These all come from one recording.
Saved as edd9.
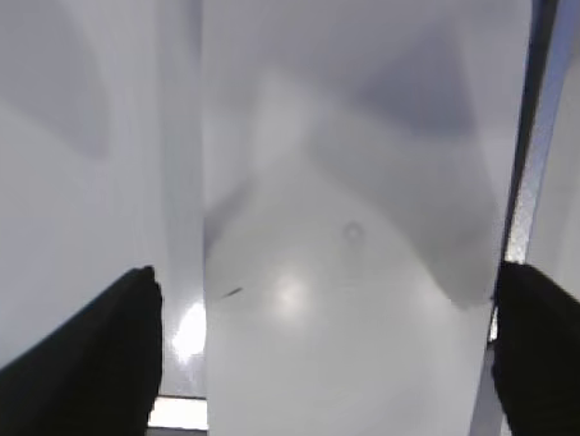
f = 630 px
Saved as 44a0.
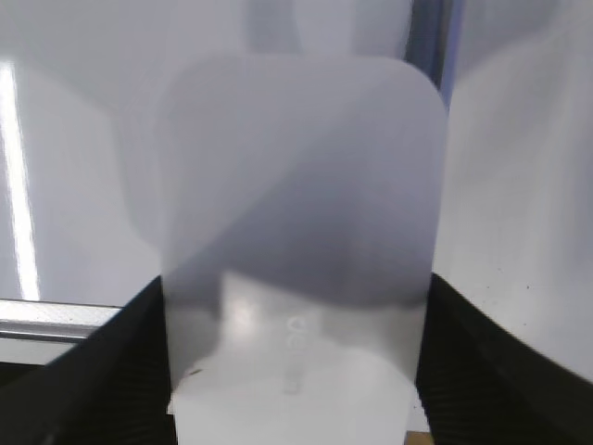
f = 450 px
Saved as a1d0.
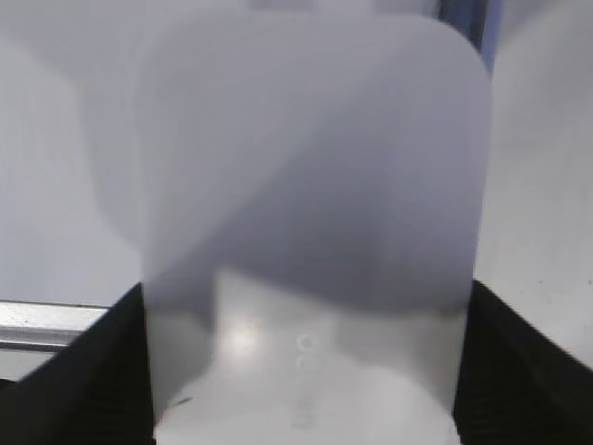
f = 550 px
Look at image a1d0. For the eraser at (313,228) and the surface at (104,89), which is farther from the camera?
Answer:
the surface at (104,89)
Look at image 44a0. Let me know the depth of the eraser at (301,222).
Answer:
0.098 m
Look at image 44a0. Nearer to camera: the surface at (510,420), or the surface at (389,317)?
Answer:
the surface at (510,420)
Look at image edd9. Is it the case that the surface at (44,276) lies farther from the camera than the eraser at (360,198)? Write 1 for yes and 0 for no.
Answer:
1
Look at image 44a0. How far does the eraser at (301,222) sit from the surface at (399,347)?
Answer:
0.040 m
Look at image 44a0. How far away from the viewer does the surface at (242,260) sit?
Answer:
0.100 m
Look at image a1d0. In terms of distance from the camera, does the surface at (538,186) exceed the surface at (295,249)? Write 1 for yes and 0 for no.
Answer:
1
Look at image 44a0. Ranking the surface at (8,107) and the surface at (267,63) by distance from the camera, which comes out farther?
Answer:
the surface at (8,107)
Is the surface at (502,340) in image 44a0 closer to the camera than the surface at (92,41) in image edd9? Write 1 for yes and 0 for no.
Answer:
1
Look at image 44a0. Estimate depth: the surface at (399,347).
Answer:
0.109 m
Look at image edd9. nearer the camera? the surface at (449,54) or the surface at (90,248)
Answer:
the surface at (449,54)
